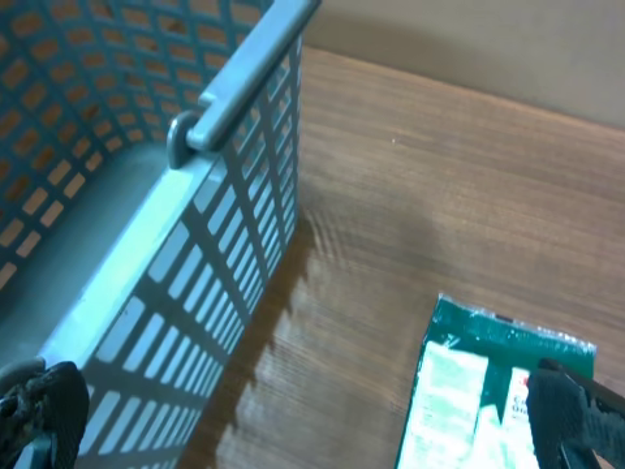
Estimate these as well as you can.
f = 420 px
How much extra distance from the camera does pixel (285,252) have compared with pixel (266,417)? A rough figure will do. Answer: 65 millimeters.
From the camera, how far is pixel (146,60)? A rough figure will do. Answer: 364 millimeters.
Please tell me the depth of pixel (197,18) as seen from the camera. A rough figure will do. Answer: 300 millimeters.
